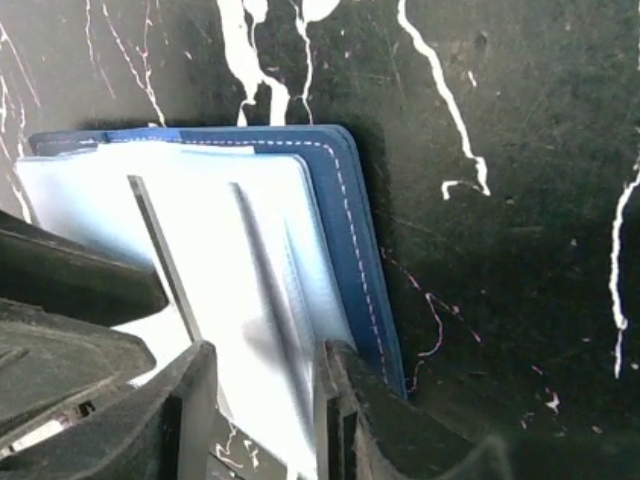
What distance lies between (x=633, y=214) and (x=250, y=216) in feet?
0.262

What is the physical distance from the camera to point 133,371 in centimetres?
17.0

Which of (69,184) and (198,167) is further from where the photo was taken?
(69,184)

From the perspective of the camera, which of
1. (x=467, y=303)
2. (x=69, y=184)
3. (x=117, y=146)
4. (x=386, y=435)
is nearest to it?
(x=386, y=435)

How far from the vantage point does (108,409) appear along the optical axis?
0.093m

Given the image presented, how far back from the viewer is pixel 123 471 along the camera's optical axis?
0.066 meters

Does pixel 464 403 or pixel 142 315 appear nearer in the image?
pixel 464 403

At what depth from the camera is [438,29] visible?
10.2 cm

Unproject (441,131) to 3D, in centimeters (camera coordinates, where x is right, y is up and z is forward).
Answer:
(2.2, 1.9, 10.9)

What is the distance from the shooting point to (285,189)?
129 mm

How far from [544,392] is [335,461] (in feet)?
0.141

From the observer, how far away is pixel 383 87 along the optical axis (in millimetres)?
115

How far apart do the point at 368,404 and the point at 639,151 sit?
5.5cm

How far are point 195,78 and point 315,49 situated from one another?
1.77 inches

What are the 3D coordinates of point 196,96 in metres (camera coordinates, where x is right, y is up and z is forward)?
(-0.032, 0.037, 0.158)

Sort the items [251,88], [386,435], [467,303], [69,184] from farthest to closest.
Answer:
[69,184], [251,88], [467,303], [386,435]

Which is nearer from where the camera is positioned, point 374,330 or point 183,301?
point 374,330

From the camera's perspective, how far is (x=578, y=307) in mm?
104

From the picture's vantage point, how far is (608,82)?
0.285ft

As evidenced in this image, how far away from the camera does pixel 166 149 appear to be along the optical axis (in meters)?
0.156

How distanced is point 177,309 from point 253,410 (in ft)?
0.133

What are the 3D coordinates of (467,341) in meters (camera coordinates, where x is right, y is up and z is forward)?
(0.031, -0.021, 0.125)
